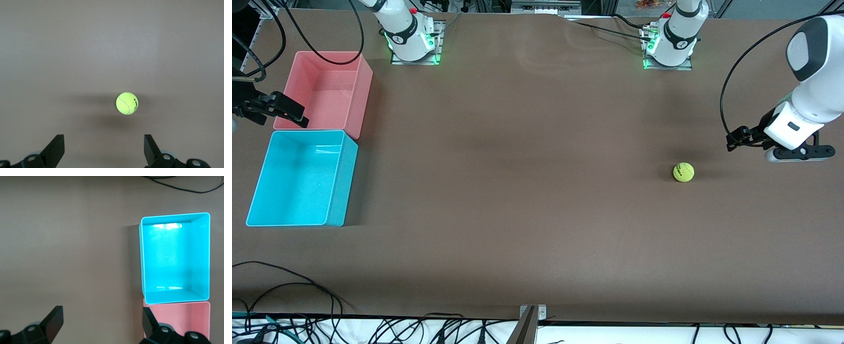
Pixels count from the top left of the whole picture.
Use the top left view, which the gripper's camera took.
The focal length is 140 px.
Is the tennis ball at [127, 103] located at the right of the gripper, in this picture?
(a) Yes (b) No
(a)
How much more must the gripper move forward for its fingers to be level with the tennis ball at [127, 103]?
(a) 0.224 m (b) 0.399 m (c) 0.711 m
(a)
